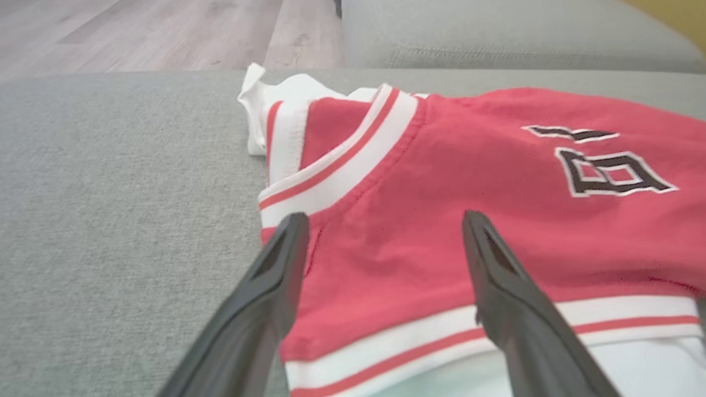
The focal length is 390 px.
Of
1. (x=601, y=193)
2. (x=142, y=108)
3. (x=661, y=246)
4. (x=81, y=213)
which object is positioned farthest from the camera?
(x=142, y=108)

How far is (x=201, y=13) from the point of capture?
66.22 inches

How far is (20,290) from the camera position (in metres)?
0.168

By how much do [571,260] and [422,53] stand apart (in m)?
0.436

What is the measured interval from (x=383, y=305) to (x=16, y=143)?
0.265 metres

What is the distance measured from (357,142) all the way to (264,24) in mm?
1615

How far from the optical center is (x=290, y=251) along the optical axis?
0.299 ft

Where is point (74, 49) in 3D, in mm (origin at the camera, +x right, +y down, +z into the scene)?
(-932, -502, 1343)

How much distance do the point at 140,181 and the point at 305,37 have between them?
55.34 inches

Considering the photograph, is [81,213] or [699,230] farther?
[81,213]

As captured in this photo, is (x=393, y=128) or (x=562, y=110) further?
(x=562, y=110)

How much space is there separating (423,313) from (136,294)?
11.6cm

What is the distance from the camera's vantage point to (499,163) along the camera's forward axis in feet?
0.540

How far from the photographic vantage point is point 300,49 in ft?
4.579

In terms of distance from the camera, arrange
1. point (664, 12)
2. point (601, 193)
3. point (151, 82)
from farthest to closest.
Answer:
point (664, 12)
point (151, 82)
point (601, 193)

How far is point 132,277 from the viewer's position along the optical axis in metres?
0.171

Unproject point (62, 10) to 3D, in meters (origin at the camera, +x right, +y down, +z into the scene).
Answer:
(-1.219, -0.792, 1.668)

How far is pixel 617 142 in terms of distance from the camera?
0.195 meters

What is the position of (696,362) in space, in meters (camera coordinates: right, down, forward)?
(0.124, 0.060, 0.129)

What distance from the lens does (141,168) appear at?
0.229m

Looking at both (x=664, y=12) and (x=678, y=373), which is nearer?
(x=678, y=373)

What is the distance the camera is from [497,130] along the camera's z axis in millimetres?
167

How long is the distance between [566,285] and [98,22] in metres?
1.902
